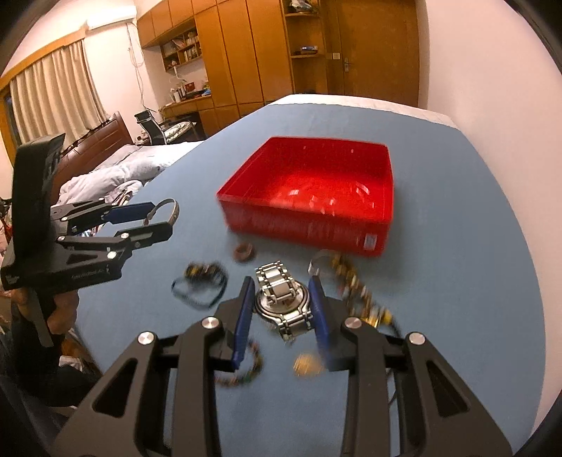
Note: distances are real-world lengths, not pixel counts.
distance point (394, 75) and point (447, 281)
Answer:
Straight-line distance, point (394, 75) to point (447, 281): 2.58 m.
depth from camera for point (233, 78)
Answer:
Point (233, 78) lies at roughly 1.97 m from the camera.
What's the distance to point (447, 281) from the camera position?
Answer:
The camera is separated from point (447, 281) by 0.22 m.
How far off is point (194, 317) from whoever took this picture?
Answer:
The scene depth at point (194, 317) is 0.24 m.
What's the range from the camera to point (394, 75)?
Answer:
The camera sees point (394, 75) at a depth of 1.73 m.
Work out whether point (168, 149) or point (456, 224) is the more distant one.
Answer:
Of the pair point (168, 149) and point (456, 224), the one farther out is point (168, 149).
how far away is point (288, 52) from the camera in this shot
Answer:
From the viewpoint of this photo, point (288, 52) is 1.58 m away.
